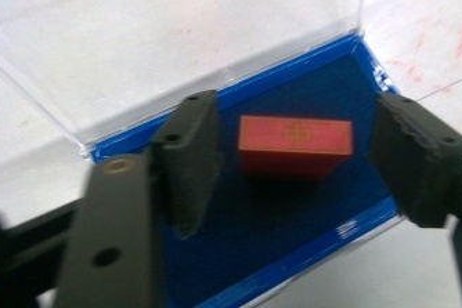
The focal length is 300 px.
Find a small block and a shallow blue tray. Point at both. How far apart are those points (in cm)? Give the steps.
Small block: at (295, 145), depth ~ 9.1 cm
Shallow blue tray: at (273, 252), depth ~ 11.7 cm
Gap in the image plane ~ 4.2 cm
Depth gap = 11.7 - 9.1 = 2.6 cm
Total distance = sqrt(gap in the image plane**2 + depth gap**2) = sqrt(4.2**2 + 2.6**2) = 4.9 cm
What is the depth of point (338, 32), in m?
0.167
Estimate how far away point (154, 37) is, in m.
0.159
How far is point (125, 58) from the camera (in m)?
0.155
